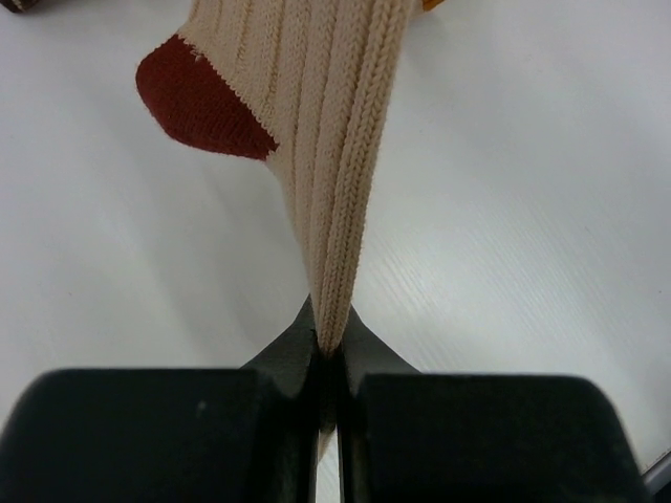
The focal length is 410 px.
| measured depth of the surface at column 586, row 303 (inches) | 10.5 |
| the surface at column 447, row 280 range from camera (inches) | 10.2 |
| the surface at column 329, row 274 depth value (inches) | 3.2 |
| distance camera to the surface at column 514, row 339 (inches) | 10.1 |
| the surface at column 30, row 64 depth (from camera) (inches) | 10.2 |
| the surface at column 30, row 64 / the surface at column 329, row 274 distance (inches) | 11.5 |
| camera range to the surface at column 452, row 195 (inches) | 10.7 |
